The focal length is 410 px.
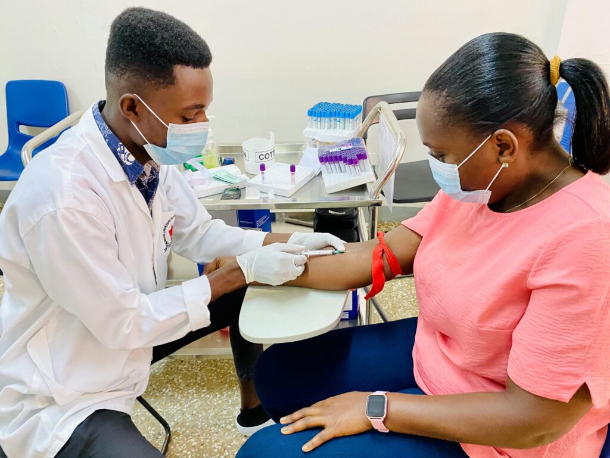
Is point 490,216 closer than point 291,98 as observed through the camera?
Yes

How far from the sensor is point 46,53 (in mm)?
2592

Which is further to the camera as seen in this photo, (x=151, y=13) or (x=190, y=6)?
(x=190, y=6)

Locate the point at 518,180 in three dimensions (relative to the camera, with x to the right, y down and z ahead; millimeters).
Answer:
(406, -92, 774)

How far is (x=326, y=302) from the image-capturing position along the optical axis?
1.01 m

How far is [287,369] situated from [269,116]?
1.93m

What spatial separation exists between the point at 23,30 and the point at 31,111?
485 mm

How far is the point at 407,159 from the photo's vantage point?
108 inches

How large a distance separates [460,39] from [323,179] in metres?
1.48

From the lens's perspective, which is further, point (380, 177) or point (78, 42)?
point (78, 42)

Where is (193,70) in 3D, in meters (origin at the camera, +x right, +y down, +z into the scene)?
(-0.25, -0.36, 0.93)

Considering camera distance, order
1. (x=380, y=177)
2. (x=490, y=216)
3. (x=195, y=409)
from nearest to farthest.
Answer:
(x=490, y=216) → (x=380, y=177) → (x=195, y=409)

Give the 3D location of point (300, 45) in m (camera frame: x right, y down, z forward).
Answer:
(-0.03, -1.10, 2.44)

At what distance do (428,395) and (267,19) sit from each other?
7.33ft

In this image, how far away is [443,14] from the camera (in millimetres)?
2318

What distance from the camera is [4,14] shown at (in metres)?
2.51

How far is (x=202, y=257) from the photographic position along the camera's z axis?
53.9 inches

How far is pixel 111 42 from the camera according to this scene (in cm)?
92

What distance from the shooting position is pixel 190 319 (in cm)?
101

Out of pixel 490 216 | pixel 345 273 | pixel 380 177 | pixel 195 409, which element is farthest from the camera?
pixel 195 409

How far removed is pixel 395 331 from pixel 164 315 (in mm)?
623

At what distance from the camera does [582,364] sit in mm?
643

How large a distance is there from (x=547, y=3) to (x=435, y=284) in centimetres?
218
